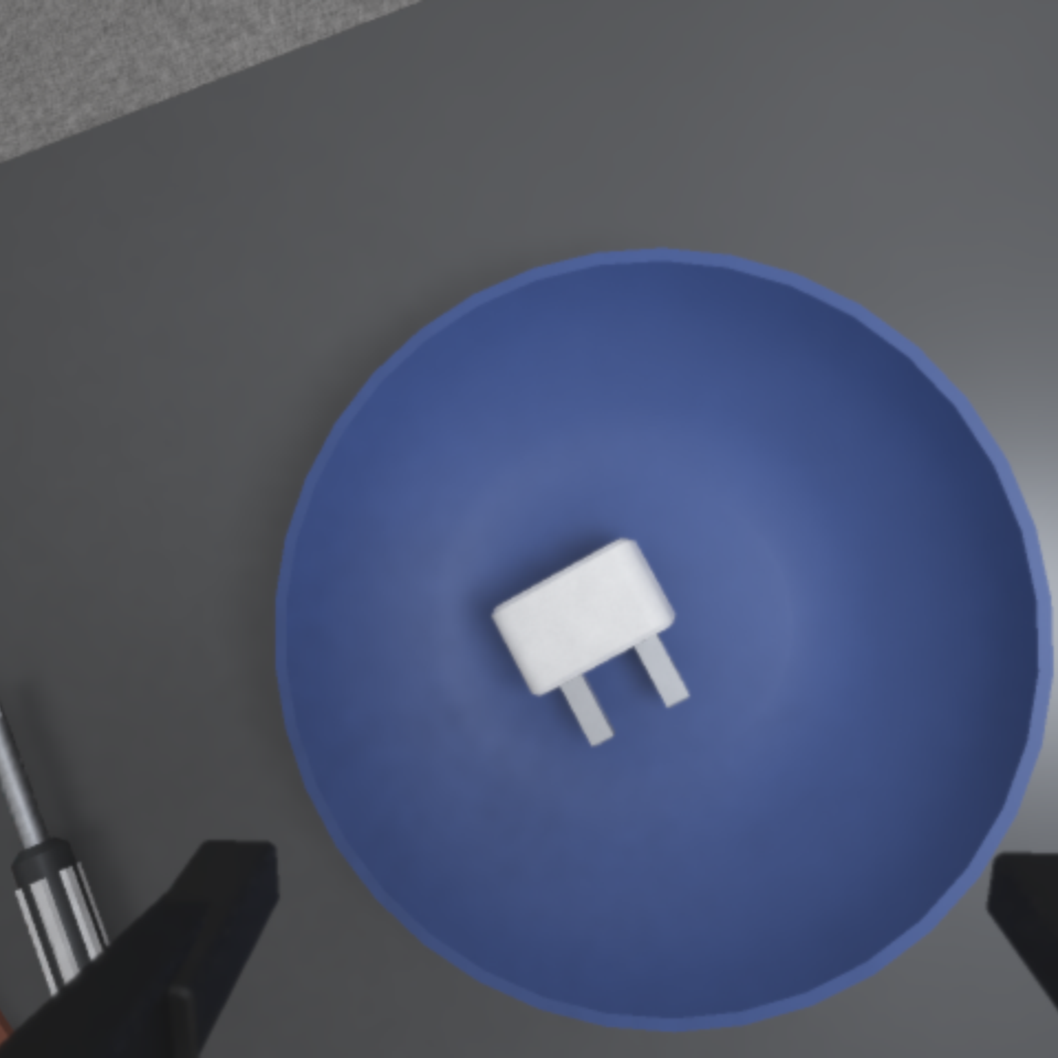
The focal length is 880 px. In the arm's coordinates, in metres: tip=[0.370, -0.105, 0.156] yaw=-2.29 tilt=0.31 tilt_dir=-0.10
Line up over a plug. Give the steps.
Plug: at (591, 629)
Spot straight below the gripper: (684, 711)
Error right in the image: about -0.022 m
Error up in the image: about 0.023 m
Image right, in the arm's axes = (cos(yaw), sin(yaw)) = (cos(-2.29), sin(-2.29)) = (-0.659, -0.752)
Image up, in the arm's axes = (-sin(yaw), cos(yaw)) = (0.752, -0.659)
Move = error right * image right + error up * image up = -0.022 * (-0.659, -0.752) + 0.023 * (0.752, -0.659) = (0.032, 0.001) m
New position = tip + move = (0.370, -0.105) + (0.032, 0.001) = (0.402, -0.104) m
Length of the move = sqrt(0.032^2 + 0.001^2) = 0.032 m
Lined up before the move (within 0.02 m)? 0.032 >= 0.02, so no
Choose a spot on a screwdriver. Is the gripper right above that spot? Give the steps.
Screwdriver: at (40, 862)
Spot straight below the gripper: (684, 711)
Error right in the image: about -0.185 m
Error up in the image: about -0.051 m
Image right, in the arm's axes = (cos(yaw), sin(yaw)) = (cos(-2.29), sin(-2.29)) = (-0.659, -0.752)
Image up, in the arm's axes = (-sin(yaw), cos(yaw)) = (0.752, -0.659)
Move = error right * image right + error up * image up = -0.185 * (-0.659, -0.752) + (-0.051) * (0.752, -0.659) = (0.084, 0.173) m
New position = tip + move = (0.370, -0.105) + (0.084, 0.173) = (0.454, 0.068) m
Length of the move = sqrt(0.084^2 + 0.173^2) = 0.192 m
Lined up (within 0.02 m)? 0.192 >= 0.02, so no
